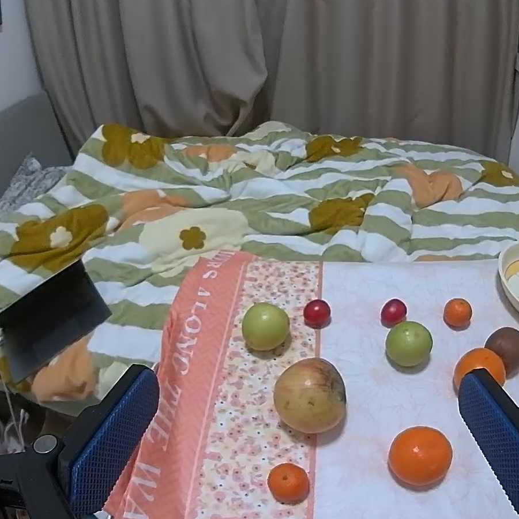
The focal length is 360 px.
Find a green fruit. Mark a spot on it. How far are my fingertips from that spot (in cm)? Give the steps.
Where the fingertips would meet: pixel (310, 360), depth ≈ 13.1 cm
Green fruit: pixel (407, 340), depth ≈ 36.4 cm
Forward = object depth - fingertip depth = 36.4 - 13.1 = 23.3 cm
Right of the fingertips ≈ 10.2 cm
Down from the fingertips ≈ 4.3 cm
Straight-line distance = sqrt(forward^2 + right^2 + down^2) = sqrt(23.3^2 + 10.2^2 + 4.3^2) = 25.8 cm
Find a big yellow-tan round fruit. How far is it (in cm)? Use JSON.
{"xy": [311, 387], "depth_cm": 29.5}
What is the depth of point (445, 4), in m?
1.081
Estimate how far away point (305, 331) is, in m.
0.430
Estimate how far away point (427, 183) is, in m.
1.034
